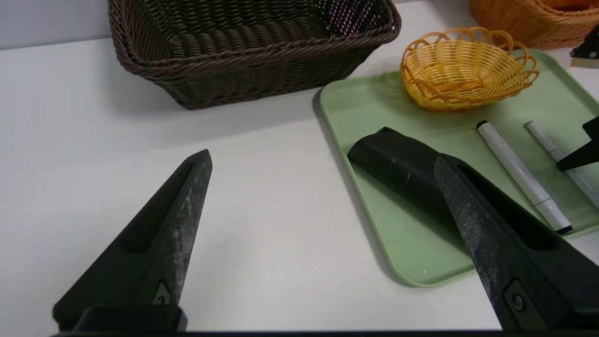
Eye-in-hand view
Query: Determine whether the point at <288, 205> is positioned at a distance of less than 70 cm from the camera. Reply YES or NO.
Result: YES
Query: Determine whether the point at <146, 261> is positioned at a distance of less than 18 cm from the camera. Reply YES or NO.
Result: YES
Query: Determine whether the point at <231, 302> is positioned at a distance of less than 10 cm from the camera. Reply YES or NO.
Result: NO
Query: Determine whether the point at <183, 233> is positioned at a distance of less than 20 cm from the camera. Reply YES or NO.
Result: YES
